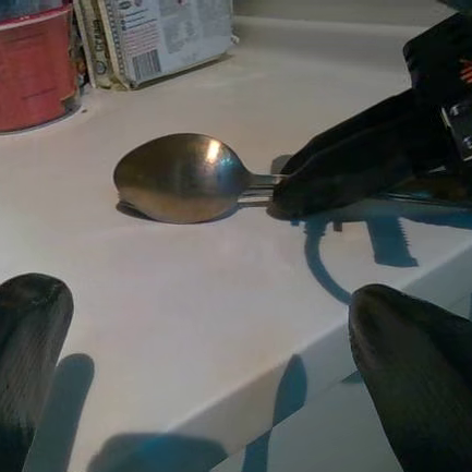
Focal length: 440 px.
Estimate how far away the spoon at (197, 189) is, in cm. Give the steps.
Physical size ≈ 4.3 cm
Opposite edges: (197, 133), (197, 222)
Size in the image = 222 - 133 = 89 px
Depth = focal length * physical size / size in the image = 440 * 4.3 / 89 = 21.3 cm
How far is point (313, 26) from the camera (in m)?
0.416
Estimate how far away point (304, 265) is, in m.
0.184
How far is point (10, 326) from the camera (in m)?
0.075
